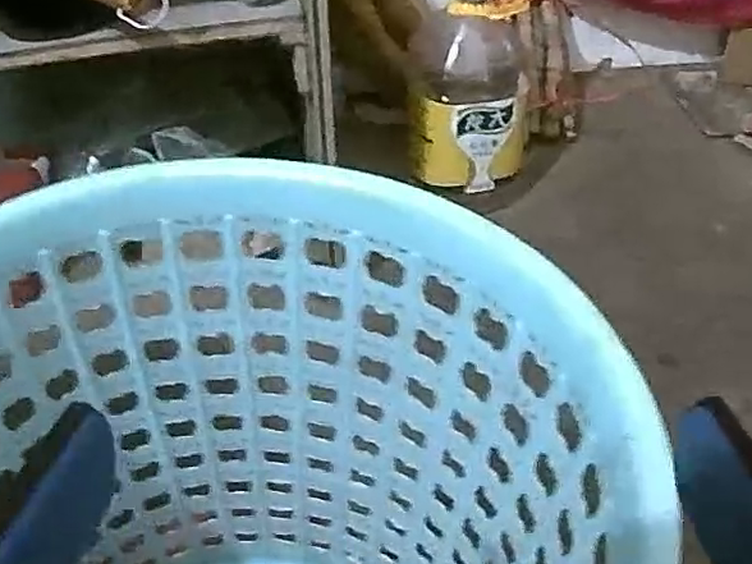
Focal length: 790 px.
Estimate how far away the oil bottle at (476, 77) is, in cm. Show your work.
Actual size ~ 14.7 cm
Edges: (415, 77), (523, 77)
Apparent size = 523 - 415 = 108 px
Depth = focal length * actual size / apparent size = 790 * 14.7 / 108 = 107.5 cm
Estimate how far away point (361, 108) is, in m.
1.17
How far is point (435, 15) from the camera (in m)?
1.04
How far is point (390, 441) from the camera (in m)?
0.32
